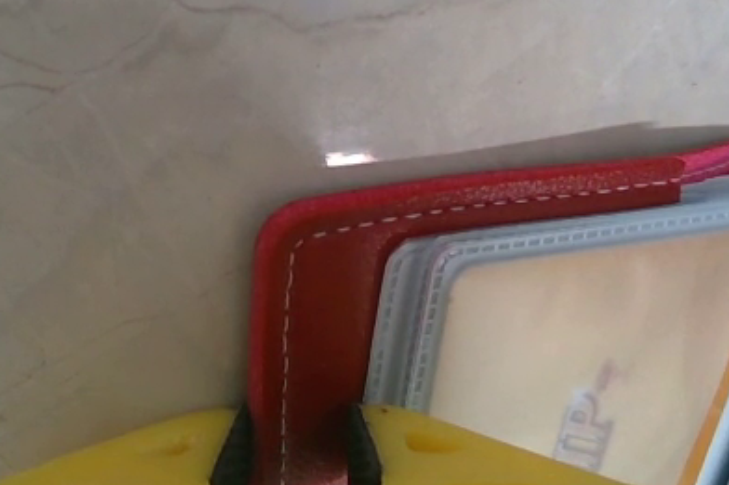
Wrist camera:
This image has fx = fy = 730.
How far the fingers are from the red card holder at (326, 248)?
It measures 30 millimeters.

